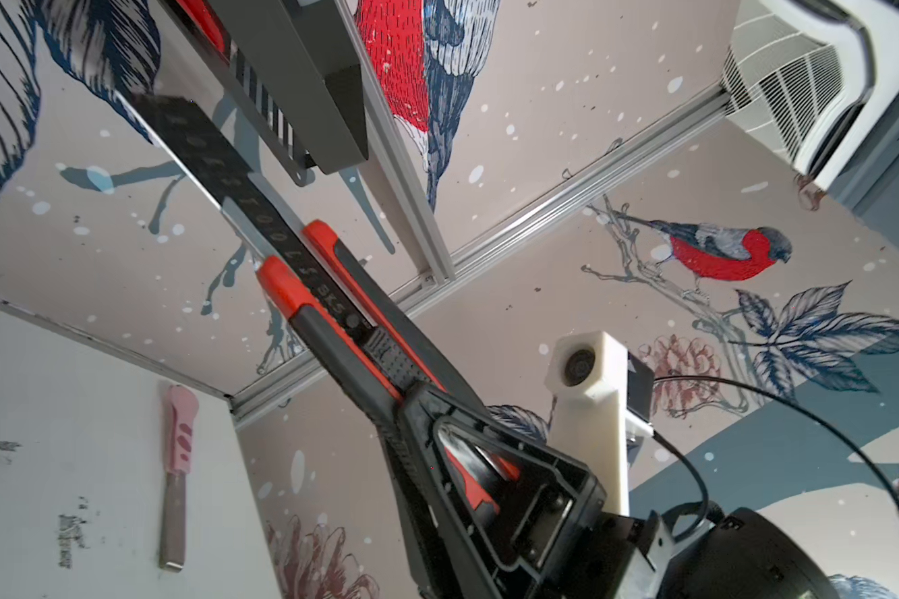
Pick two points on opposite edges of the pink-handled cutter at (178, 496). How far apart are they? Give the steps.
Real size ≈ 22.9 cm
Edge pixels: (174, 571), (184, 387)
Apparent size = sqrt((184 - 174)^2 + (571 - 387)^2) = 184 px
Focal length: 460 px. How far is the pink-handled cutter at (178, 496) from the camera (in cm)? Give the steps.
Distance from the camera = focal length * real size / apparent size = 460 * 22.9 / 184 = 57.2 cm
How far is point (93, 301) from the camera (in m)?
0.536
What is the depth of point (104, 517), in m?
0.434
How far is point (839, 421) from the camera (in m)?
0.561
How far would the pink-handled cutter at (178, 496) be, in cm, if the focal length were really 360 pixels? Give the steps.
Distance from the camera = focal length * real size / apparent size = 360 * 22.9 / 184 = 44.8 cm
